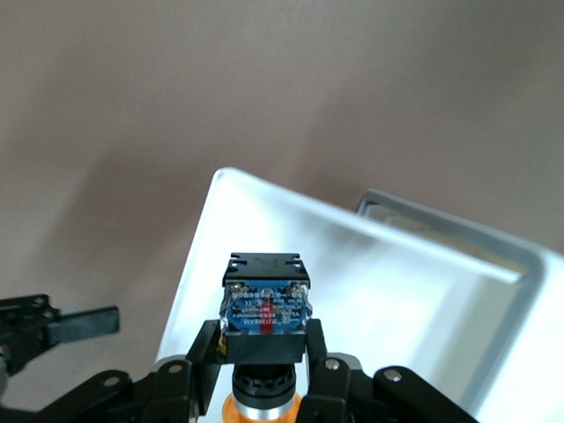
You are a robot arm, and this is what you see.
> How far from the camera would you say the spot at (x=370, y=282) is? [millimetres] Just the number.
227
> What's the straight distance from point (x=93, y=315) over to point (x=203, y=356)? [millimetres] Just the number.
238
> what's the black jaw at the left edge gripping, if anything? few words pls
Nothing, it's empty
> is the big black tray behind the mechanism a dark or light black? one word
White
> Find the distance between point (x=138, y=70) and the camera. [millimetres] Just the number.
398
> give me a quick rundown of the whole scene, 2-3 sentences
A black robot gripper mechanism sits at the bottom, with a blue and red part in the middle and something orange below it. Behind it are a large, bright white tray and a grey-rimmed container partly hidden by it. They're on a plain brownish-grey surface with soft shadows.
